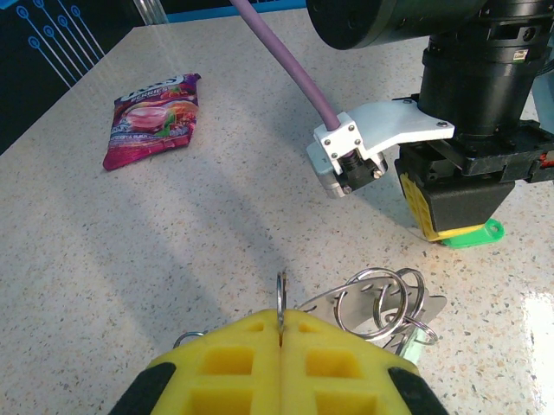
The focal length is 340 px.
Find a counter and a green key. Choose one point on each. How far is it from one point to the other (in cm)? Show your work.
Counter: pixel (216, 216), depth ~ 33.9 cm
Green key: pixel (474, 235), depth ~ 25.1 cm
Difference across the image ~ 20.9 cm
Depth difference = 33.9 - 25.1 = 8.8 cm
Total distance = sqrt(difference across the image**2 + depth difference**2) = sqrt(20.9**2 + 8.8**2) = 22.7 cm
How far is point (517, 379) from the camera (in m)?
0.203
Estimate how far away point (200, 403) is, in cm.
6.1
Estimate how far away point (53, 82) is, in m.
0.579
